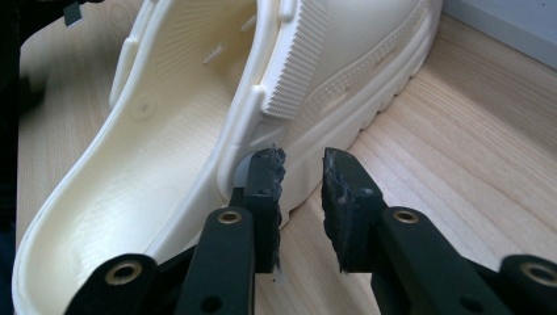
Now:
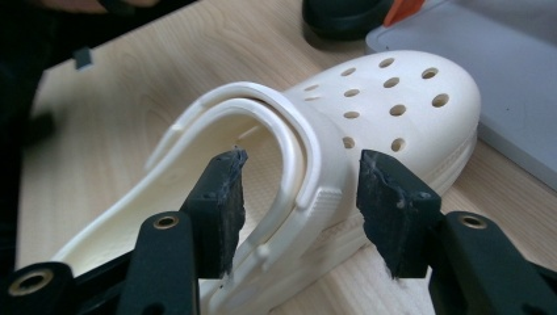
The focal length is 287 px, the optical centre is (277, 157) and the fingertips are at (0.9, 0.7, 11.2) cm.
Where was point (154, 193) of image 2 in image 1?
[127, 131]
